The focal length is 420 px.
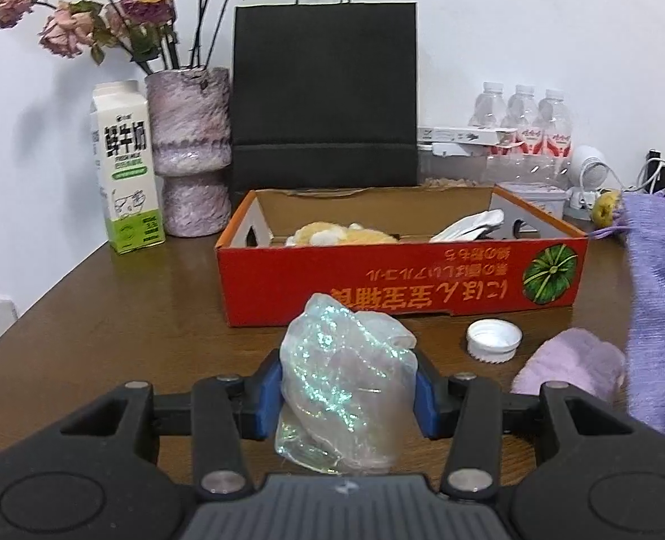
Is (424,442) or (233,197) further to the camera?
(233,197)

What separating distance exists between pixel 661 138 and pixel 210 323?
0.937 metres

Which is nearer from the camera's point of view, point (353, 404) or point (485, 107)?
point (353, 404)

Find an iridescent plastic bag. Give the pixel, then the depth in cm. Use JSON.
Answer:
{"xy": [345, 396], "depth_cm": 12.3}

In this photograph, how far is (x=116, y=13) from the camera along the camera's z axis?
45.8 cm

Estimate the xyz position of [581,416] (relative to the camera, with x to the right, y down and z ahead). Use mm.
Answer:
(58, 35, 83)

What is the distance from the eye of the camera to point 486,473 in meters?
0.062

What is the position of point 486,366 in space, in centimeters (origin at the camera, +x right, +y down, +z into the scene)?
(11.2, 7.1, 28.8)

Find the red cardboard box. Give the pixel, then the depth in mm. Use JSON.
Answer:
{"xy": [401, 275], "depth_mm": 335}

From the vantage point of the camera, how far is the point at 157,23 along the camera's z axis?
43.0 cm

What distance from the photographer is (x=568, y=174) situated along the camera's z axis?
0.654 meters

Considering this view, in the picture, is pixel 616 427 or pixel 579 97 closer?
pixel 616 427

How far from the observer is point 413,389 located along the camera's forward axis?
125mm

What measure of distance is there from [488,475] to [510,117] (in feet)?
2.330

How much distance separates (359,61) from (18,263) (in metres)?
0.768

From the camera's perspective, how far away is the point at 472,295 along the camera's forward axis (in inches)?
13.69

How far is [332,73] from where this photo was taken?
522mm

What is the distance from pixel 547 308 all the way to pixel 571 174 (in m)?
0.417

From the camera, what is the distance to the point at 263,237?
20.04 inches
